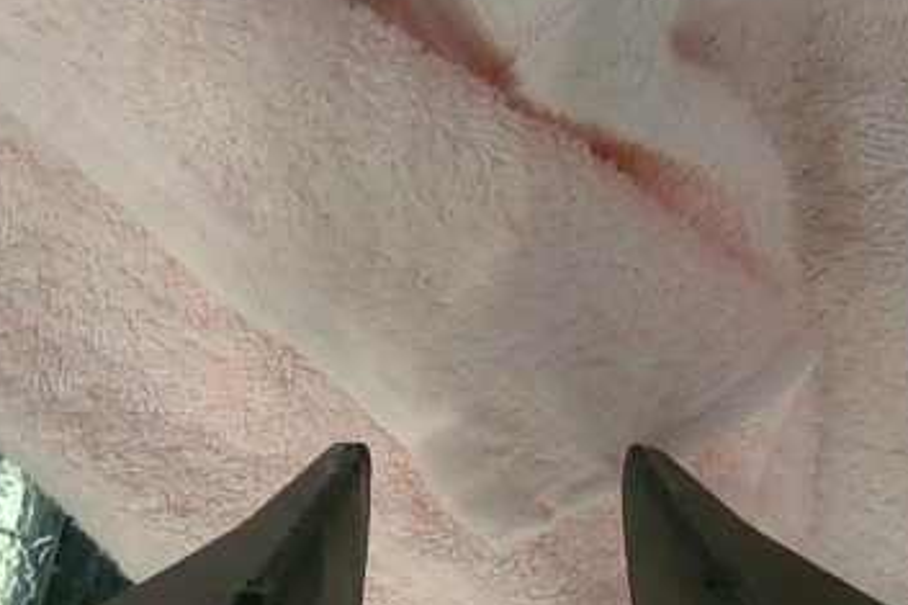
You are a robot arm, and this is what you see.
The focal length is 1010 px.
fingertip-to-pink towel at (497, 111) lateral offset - 1 mm right
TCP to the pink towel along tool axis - 35 mm
